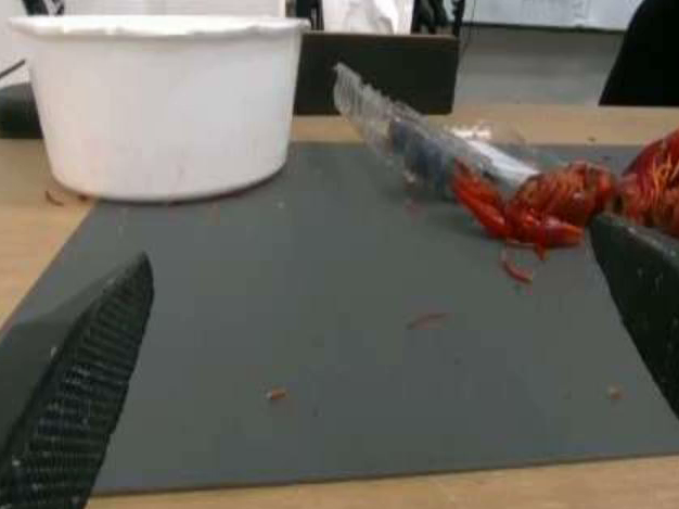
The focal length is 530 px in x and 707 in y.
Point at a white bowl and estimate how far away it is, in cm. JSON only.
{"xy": [159, 105], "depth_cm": 33.1}
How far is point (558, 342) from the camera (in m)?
0.240
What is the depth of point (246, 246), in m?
0.312
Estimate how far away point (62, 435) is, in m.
0.080
